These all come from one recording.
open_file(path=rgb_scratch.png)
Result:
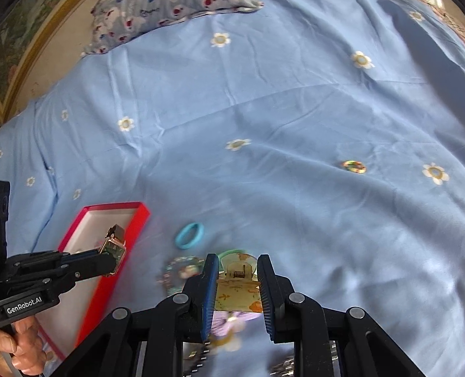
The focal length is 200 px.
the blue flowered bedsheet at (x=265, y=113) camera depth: 38.1 cm
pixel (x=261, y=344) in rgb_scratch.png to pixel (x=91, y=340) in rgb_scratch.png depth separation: 8.2 cm
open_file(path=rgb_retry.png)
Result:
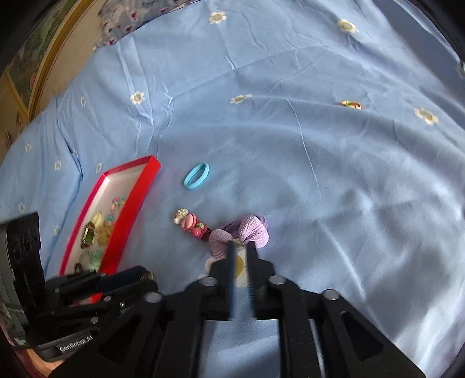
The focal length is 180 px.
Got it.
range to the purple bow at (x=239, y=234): 13.1 cm
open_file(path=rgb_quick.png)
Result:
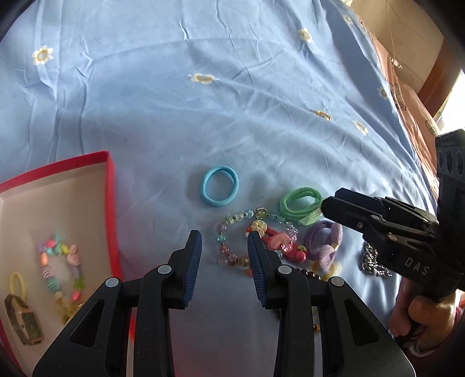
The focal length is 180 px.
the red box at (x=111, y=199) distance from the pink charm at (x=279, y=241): 14.9 cm
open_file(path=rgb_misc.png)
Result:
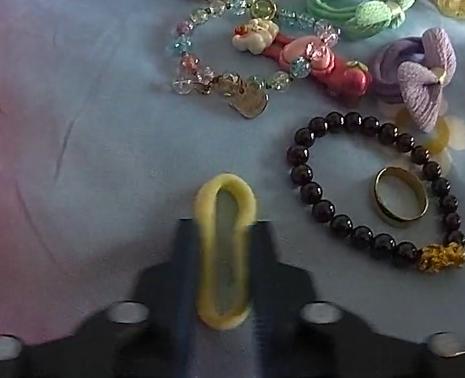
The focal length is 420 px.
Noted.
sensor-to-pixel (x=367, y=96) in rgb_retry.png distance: 18.4 cm
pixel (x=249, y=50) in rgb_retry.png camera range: 30.9 cm
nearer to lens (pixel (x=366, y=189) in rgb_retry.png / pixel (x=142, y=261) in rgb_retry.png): Pixel (x=366, y=189) in rgb_retry.png
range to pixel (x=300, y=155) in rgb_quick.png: 19.5 cm
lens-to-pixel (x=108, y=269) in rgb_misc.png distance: 11.9 cm
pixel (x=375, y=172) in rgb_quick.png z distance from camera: 21.5 cm
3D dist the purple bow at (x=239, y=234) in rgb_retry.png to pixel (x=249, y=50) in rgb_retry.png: 41.4 cm
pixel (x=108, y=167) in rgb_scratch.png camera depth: 51.1 cm
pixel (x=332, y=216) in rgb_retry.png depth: 12.3 cm
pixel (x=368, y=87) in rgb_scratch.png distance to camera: 30.4 cm
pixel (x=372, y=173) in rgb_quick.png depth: 21.0 cm
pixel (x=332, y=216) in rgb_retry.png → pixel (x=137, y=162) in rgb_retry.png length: 32.7 cm
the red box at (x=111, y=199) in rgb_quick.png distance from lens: 13.4 cm
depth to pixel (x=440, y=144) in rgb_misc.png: 15.4 cm
